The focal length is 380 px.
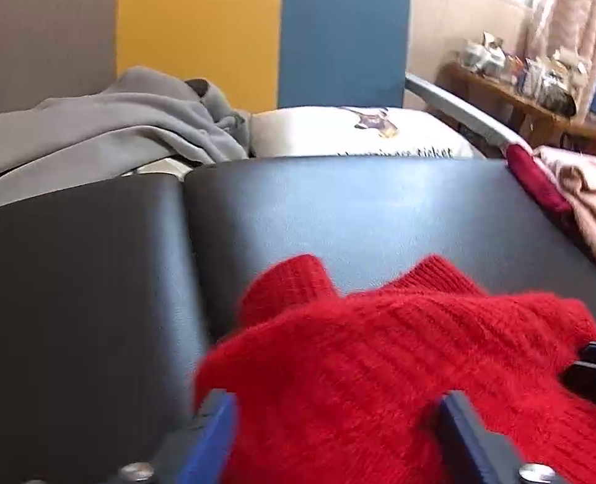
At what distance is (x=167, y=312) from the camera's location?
9.79 inches

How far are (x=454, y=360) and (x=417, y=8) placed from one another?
1385 mm

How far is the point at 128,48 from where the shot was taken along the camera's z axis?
0.726m

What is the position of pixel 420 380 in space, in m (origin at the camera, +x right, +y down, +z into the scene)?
(0.043, 0.048, 0.122)

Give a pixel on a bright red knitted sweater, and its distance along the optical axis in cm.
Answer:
(386, 393), 11.6 cm

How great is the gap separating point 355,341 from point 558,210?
422 mm

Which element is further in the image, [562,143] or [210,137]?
[562,143]

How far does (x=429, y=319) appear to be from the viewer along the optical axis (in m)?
0.143

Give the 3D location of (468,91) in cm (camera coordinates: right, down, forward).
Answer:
(62.9, -59.7, 127.8)

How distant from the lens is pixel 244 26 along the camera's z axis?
0.788 m

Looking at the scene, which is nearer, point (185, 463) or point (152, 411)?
point (185, 463)

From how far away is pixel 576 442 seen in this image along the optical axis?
0.397 ft

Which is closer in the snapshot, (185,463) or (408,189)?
(185,463)

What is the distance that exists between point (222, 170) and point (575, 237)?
0.431 m

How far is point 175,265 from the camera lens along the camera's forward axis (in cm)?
28.7

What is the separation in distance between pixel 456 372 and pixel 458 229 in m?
0.256

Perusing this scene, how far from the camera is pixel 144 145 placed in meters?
0.617

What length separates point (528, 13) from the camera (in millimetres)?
1217
